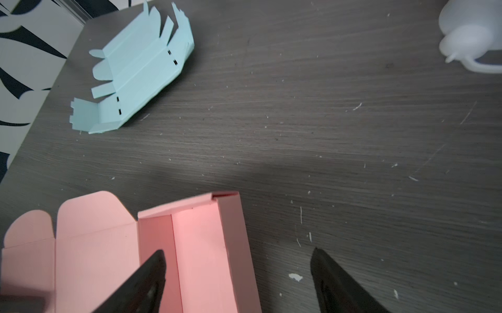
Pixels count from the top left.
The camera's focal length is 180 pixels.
What would it take, sideways and vertically, for the arm to point at the pink box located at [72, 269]?
(A) left: 20 centimeters and up: 11 centimeters
(B) right: 20 centimeters and down: 11 centimeters
(C) right: 20 centimeters and up: 11 centimeters
(D) left: 20 centimeters and down: 11 centimeters

D

How far must you still advance to be level with the pink box?
(A) 6 centimeters
(B) 9 centimeters
(C) 4 centimeters

A

